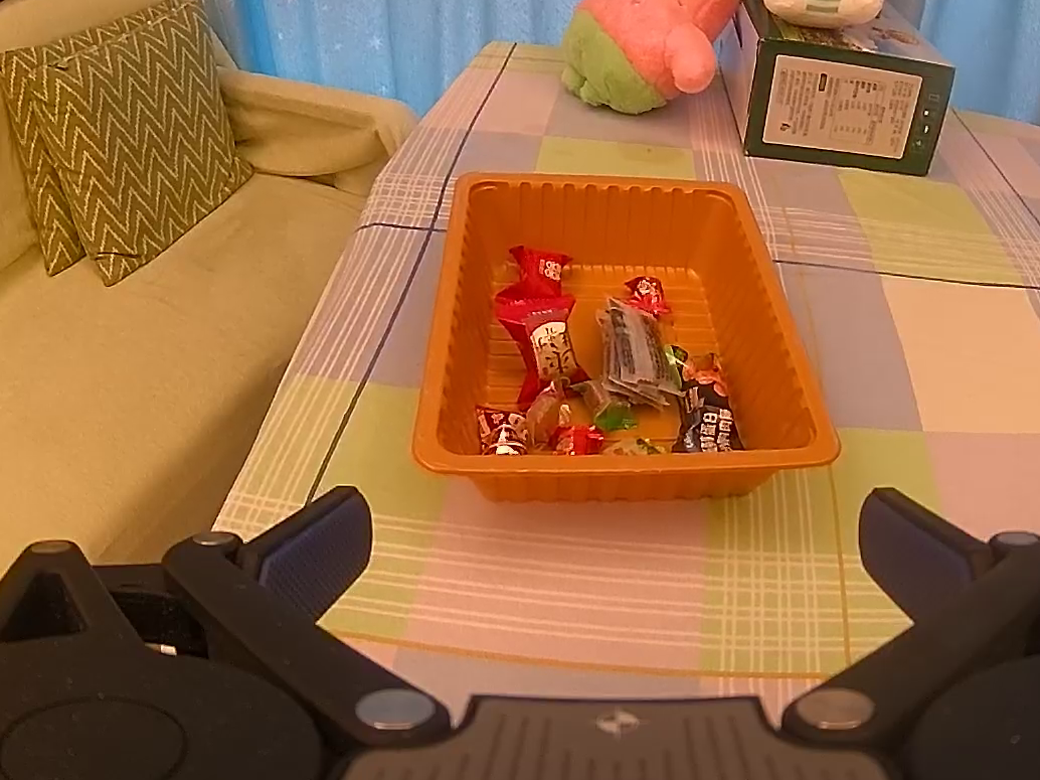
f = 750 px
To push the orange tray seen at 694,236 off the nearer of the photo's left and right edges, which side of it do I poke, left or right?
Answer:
left
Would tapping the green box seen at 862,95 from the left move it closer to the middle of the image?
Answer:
no
